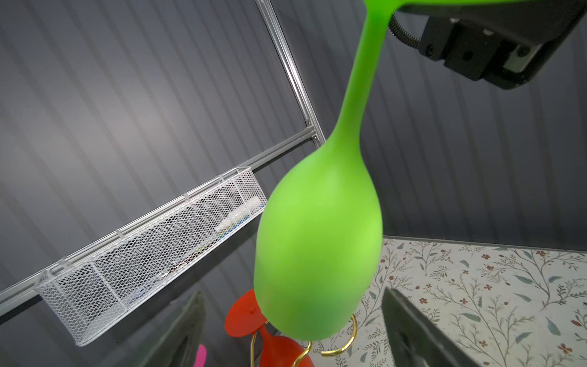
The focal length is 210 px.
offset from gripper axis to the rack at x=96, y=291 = left by 30.4 cm, then down by 19.5 cm
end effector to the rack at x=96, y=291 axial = 15.8 cm
